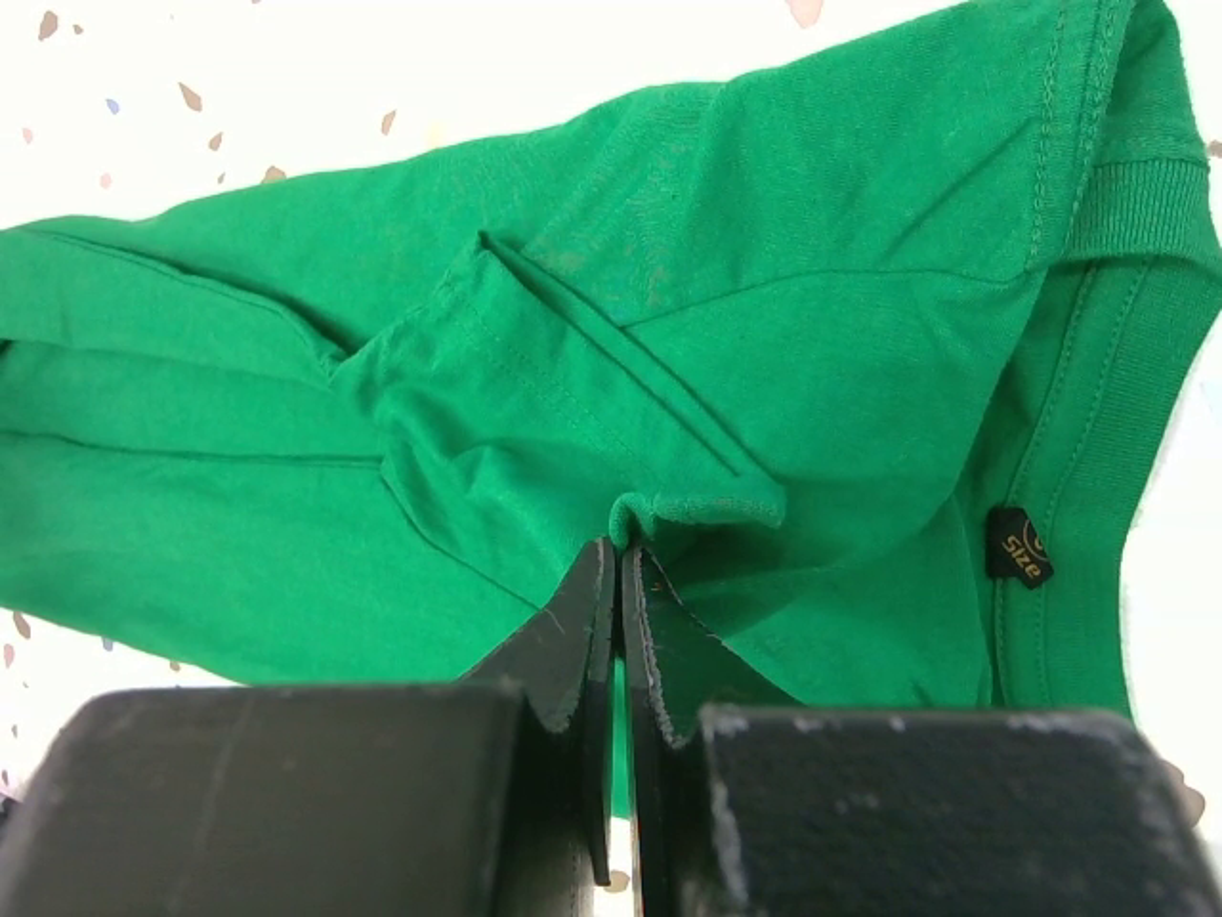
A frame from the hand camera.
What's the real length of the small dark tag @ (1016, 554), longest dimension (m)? I'd put the small dark tag @ (1016, 554) at 0.017 m.
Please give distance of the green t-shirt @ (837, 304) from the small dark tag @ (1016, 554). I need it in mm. Around 72 mm.
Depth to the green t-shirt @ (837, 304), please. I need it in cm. Somewhere near 17.7 cm.
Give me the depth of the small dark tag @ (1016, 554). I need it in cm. Approximately 17.3 cm.
